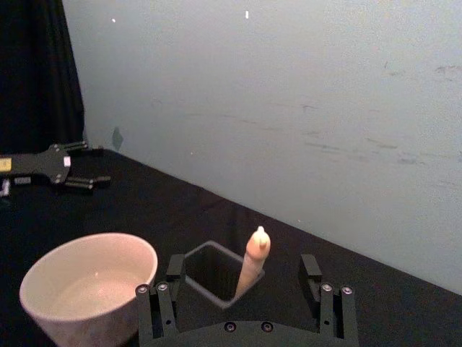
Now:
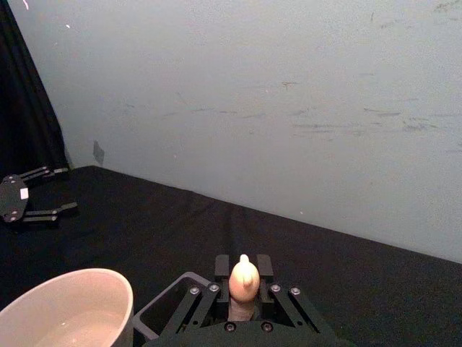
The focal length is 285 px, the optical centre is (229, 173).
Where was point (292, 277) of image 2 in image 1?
[285, 272]
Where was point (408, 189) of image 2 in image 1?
[394, 212]
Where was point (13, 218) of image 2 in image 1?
[57, 180]
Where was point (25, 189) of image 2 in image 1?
[68, 158]
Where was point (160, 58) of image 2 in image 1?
[195, 64]
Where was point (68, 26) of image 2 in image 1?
[113, 20]
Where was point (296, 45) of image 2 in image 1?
[319, 75]
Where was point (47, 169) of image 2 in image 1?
[85, 144]
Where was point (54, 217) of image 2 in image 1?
[90, 186]
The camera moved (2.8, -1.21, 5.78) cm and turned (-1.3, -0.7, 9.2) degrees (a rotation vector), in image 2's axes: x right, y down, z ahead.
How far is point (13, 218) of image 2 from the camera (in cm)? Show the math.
Match in image 1: (57, 180)
Lens distortion: small
Without the rotation = (57, 180) rotated by (1.3, 0.7, -9.2) degrees = (65, 200)
Disparity in x = 65 − 13 = 52 px
Pixels from centre = 65 − 229 = -164 px
Depth = (focal length × move right − pixels from centre × move ahead) ÷ disparity = (285 × 2.8 − (-164) × 5.78) ÷ 52 = (798 − (-947.92)) ÷ 52 = 1745.92 ÷ 52 = 33.6 cm
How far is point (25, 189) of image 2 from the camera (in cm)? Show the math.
Match in image 1: (68, 158)
Lens distortion: small
Without the rotation = (68, 158) rotated by (1.3, 0.7, -9.2) degrees = (72, 177)
Disparity in x = 72 − 25 = 47 px
Pixels from centre = 72 − 229 = -157 px
Depth = (focal length × move right − pixels from centre × move ahead) ÷ disparity = (285 × 2.8 − (-157) × 5.78) ÷ 47 = (798 − (-907.46)) ÷ 47 = 1705.46 ÷ 47 = 36.3 cm
